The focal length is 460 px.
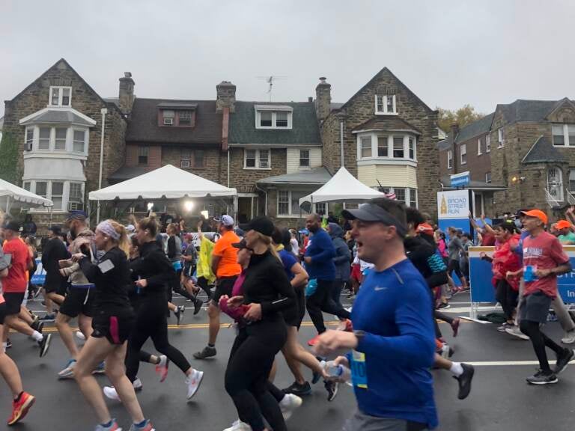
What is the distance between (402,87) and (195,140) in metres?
13.6

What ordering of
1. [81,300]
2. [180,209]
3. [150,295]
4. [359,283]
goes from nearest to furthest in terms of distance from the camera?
[150,295], [81,300], [359,283], [180,209]

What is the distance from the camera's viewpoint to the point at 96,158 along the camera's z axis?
26953 millimetres

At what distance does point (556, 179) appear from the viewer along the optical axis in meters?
30.9

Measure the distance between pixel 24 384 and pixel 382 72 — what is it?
27986 mm

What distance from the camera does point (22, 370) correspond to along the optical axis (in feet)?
20.0

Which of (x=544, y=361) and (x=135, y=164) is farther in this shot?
(x=135, y=164)

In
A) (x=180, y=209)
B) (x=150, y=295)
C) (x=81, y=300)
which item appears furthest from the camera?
(x=180, y=209)

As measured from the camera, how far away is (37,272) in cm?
1324

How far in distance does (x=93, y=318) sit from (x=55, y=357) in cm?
341

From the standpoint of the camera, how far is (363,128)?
1104 inches

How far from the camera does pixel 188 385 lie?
4.91 m

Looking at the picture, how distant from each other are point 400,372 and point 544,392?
13.5 feet

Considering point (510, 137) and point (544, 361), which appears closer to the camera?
point (544, 361)

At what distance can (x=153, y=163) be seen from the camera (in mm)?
29406

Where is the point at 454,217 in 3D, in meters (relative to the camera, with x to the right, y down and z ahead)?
(5.91, 0.07, 16.27)

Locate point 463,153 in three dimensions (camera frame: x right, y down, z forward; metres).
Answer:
(15.32, -5.46, 40.00)

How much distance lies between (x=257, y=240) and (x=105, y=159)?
25623mm

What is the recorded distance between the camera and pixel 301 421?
14.4ft

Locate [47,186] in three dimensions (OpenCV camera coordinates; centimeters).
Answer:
(-1370, -165, 2617)

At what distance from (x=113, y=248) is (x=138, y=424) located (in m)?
1.57

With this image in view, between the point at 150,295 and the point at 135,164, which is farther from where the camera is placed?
the point at 135,164

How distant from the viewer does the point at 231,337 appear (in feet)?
26.1
